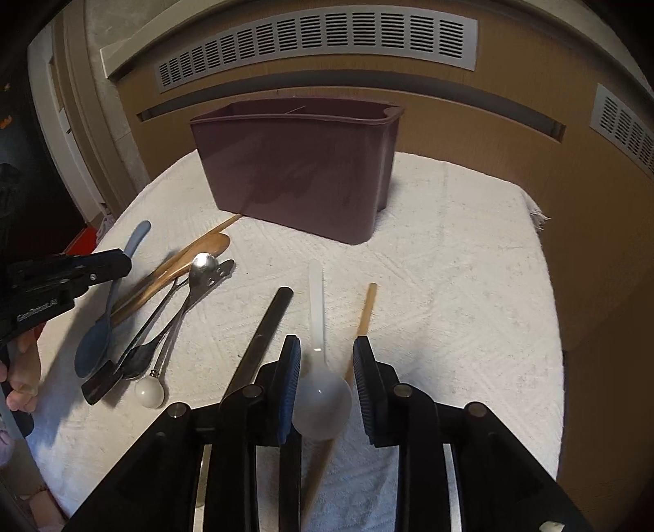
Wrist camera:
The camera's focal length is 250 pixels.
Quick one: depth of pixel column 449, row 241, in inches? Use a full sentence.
The range from the camera to pixel column 449, row 241 is 8.1 in.

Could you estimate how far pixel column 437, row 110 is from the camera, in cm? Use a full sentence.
The distance between the lens and pixel column 437, row 110 is 26.1 cm.

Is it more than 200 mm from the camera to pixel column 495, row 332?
no

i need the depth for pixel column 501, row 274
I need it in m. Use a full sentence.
The range from the camera to pixel column 501, row 274 is 0.179 m.

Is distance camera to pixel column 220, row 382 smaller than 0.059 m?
no

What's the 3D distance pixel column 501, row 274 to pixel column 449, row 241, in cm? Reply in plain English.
Straight-line distance, pixel column 501, row 274 to pixel column 449, row 241: 5.7 cm.

